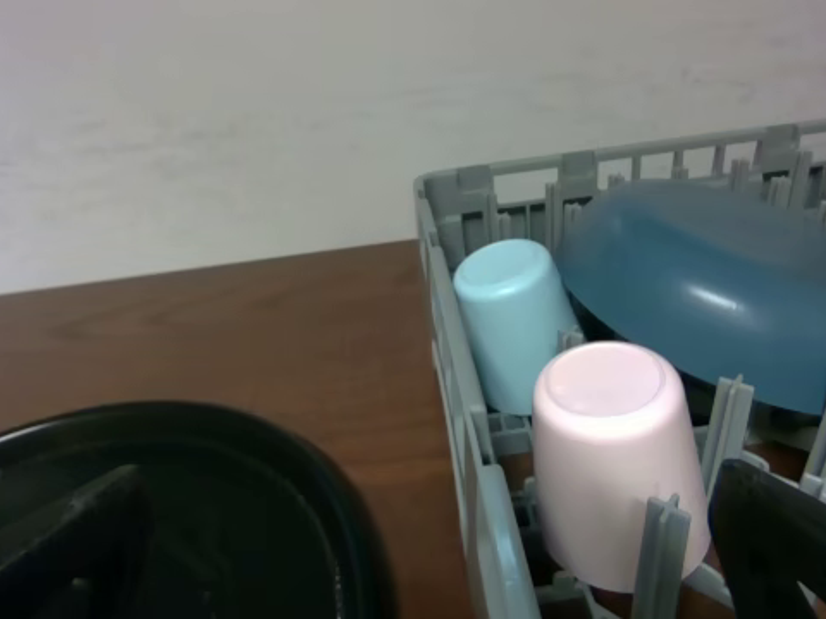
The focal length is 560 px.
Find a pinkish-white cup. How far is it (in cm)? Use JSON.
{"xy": [616, 458], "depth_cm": 19.8}
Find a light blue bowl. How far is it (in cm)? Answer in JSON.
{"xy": [713, 275], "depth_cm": 26.2}
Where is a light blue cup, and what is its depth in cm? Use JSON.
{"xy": [513, 303], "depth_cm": 29.6}
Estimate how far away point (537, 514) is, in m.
0.246
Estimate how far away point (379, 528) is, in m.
0.298
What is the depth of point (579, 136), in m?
0.585
